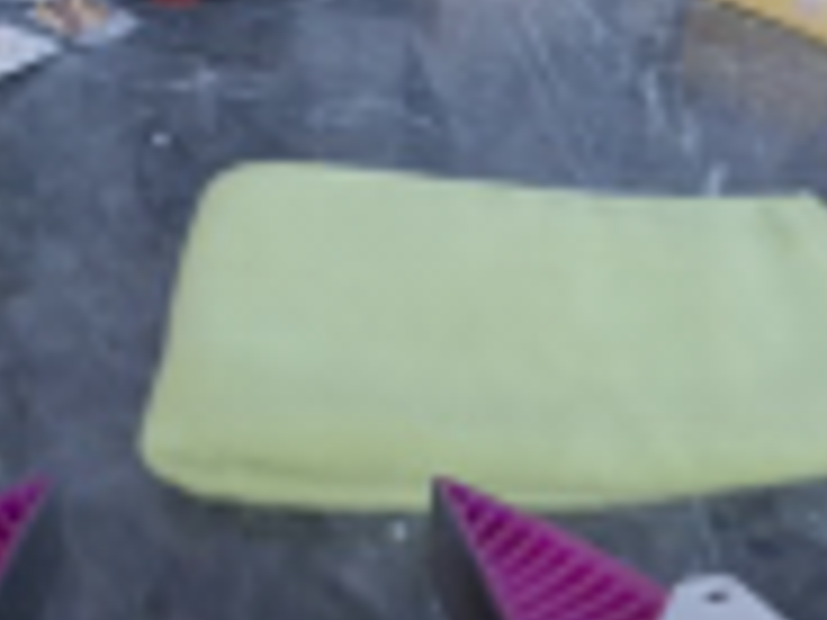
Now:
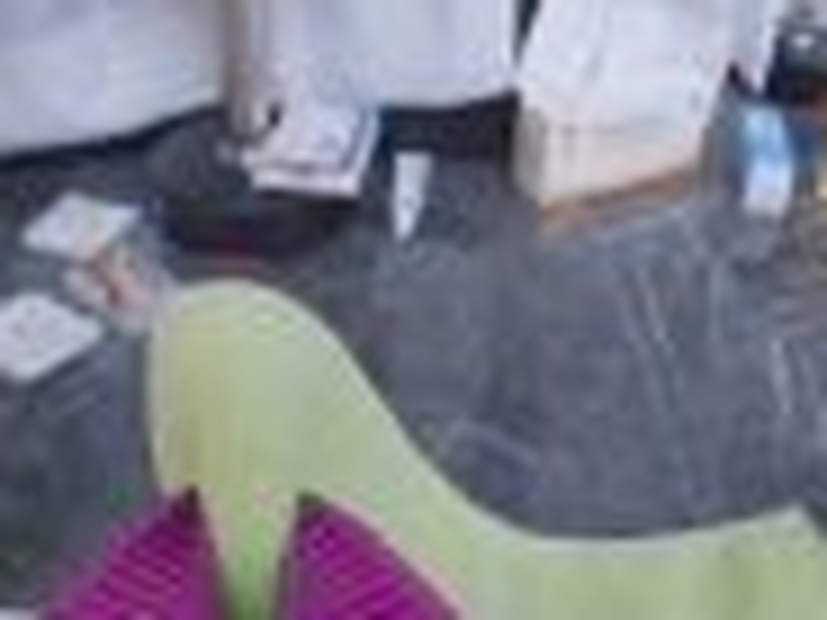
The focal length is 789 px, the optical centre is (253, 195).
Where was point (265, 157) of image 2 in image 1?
out of view
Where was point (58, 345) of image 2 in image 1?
[23, 55]
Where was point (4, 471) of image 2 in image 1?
out of view
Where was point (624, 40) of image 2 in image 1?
out of view
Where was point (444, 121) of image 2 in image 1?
out of view
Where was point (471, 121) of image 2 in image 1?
out of view
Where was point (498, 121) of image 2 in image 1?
out of view
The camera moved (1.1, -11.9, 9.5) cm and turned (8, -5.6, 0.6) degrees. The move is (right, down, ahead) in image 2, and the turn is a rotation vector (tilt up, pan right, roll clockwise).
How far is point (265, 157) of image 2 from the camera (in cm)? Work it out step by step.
Match in image 1: out of view, so can't triangulate
Depth by eye ≈ 55.4 cm
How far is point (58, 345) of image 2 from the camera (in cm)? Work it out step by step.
Match in image 1: (23, 55)
Lens distortion: too large to triangulate
Depth by eye ≈ 49.9 cm
